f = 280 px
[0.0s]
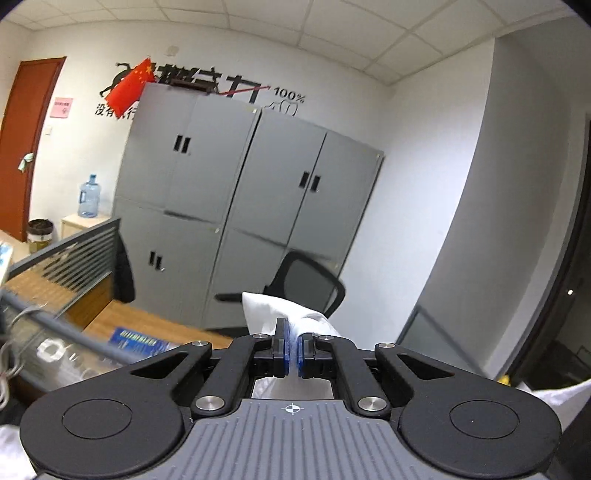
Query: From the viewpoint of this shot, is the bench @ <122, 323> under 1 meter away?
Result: yes
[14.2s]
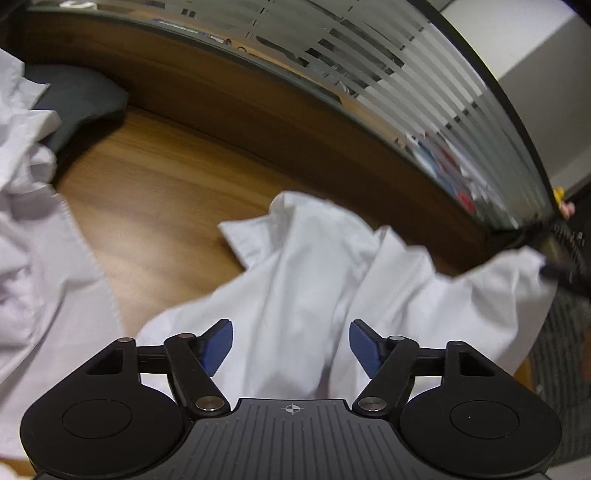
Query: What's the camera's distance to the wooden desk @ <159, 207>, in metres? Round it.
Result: 0.3 meters
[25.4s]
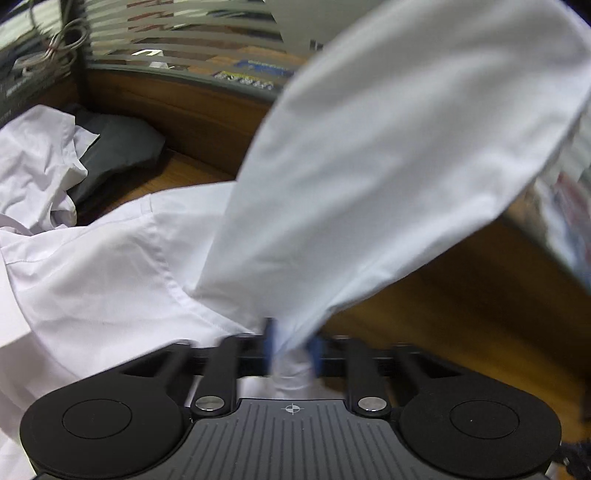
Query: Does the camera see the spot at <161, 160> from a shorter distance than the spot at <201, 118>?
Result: no
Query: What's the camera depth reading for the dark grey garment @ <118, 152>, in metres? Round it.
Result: 0.3 meters
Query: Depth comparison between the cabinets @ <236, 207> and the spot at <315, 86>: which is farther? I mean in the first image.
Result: the spot at <315, 86>
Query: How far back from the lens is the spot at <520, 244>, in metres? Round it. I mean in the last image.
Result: 0.2 meters
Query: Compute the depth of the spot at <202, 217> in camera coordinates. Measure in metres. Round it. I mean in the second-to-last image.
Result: 0.3 meters
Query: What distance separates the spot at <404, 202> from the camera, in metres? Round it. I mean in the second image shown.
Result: 0.4 meters
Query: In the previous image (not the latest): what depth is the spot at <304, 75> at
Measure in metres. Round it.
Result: 0.3 meters
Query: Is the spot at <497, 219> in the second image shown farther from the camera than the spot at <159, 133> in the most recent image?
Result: yes
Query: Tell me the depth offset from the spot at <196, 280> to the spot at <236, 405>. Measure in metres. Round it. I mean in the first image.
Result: -1.6 meters
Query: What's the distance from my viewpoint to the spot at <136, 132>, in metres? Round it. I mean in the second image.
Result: 0.3 meters
